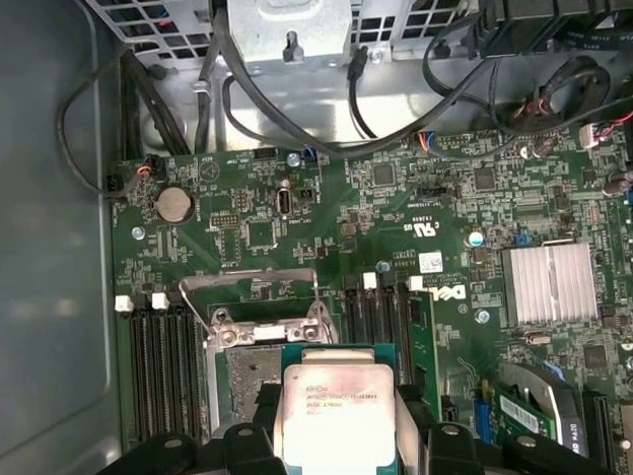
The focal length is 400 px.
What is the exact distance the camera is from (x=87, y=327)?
0.21 metres

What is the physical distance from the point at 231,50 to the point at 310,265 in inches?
4.66

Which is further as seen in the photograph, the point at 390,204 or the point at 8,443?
the point at 390,204

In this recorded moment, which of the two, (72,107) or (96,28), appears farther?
(96,28)

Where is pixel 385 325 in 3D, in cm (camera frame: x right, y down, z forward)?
(3.9, 4.9, 22.4)

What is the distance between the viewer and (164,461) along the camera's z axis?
9.5 centimetres

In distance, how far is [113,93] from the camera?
250 mm

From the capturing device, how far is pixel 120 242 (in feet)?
0.77

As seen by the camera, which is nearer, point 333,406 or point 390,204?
point 333,406

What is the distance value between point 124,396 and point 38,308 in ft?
0.27

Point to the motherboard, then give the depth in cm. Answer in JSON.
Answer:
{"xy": [399, 199], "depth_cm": 23.4}

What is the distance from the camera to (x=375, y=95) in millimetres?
253

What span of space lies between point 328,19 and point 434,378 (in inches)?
6.56

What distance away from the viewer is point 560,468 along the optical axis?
0.303ft

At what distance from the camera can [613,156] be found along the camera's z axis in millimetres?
233

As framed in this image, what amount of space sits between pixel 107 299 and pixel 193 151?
4.08 inches

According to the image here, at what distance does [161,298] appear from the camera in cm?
21.5

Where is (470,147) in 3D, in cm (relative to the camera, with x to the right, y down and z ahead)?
(9.0, -5.2, 23.6)
